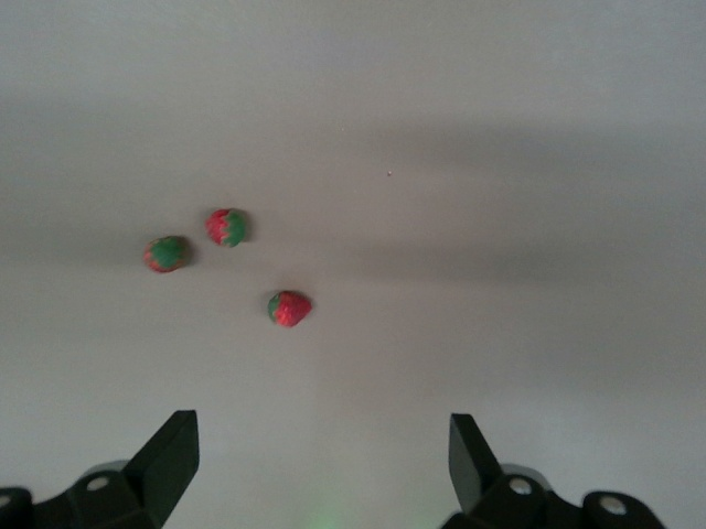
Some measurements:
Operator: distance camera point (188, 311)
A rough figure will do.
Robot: Estimated at 0.41 metres.
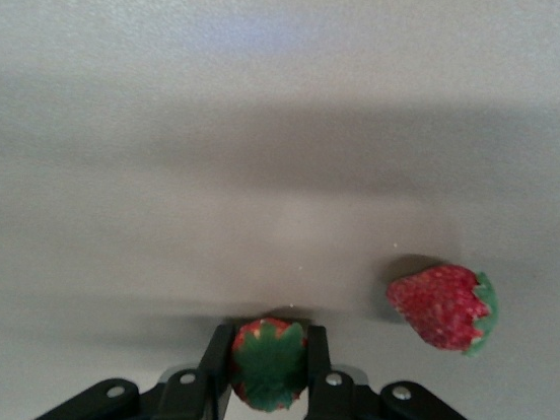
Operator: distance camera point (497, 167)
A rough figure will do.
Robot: Estimated at 0.14 metres.
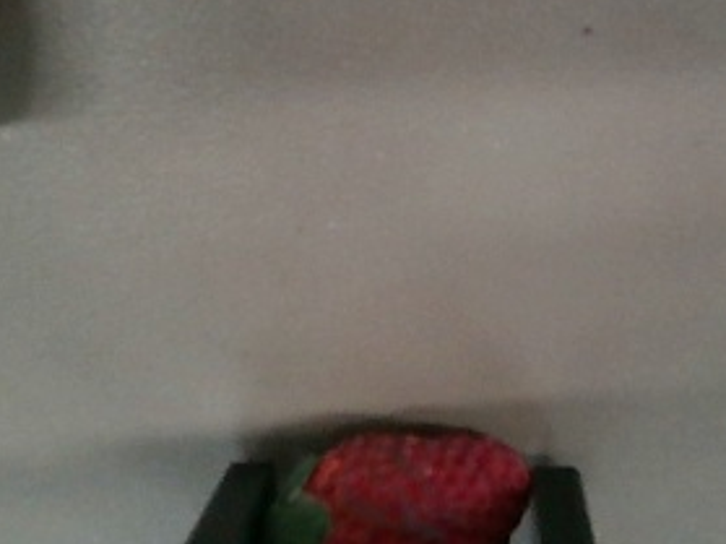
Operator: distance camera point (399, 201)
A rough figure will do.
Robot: Estimated at 0.14 metres.
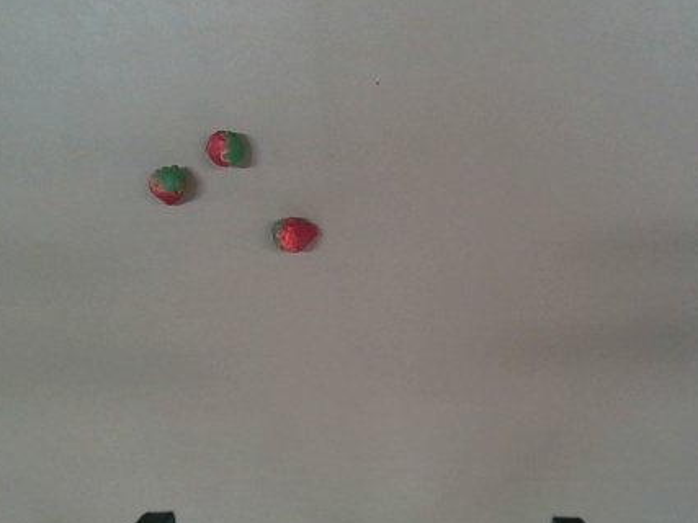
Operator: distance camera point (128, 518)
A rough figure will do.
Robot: Estimated at 0.72 metres.
